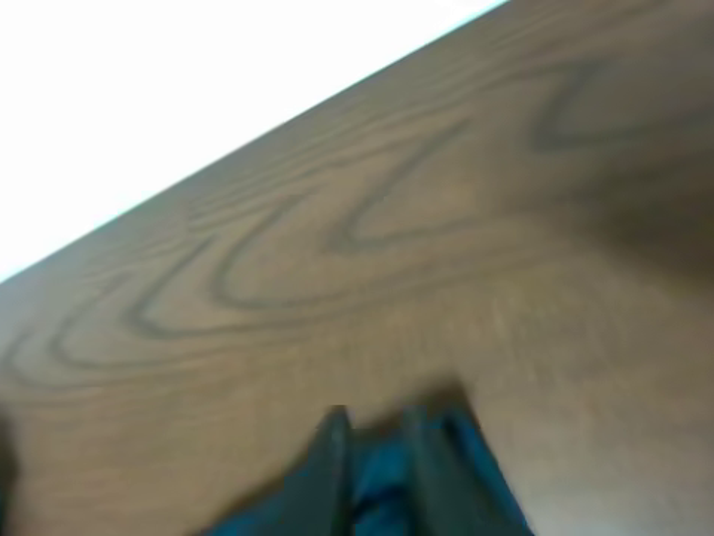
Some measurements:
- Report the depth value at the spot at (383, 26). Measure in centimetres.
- 26.7 cm.
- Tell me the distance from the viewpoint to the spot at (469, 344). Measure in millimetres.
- 242 mm.
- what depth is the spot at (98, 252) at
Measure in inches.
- 17.4 in.
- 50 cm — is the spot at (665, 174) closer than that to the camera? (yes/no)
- Yes.
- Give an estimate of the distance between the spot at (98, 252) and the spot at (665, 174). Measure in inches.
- 17.2 in.
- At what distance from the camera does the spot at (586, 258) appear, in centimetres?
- 22.0 cm.
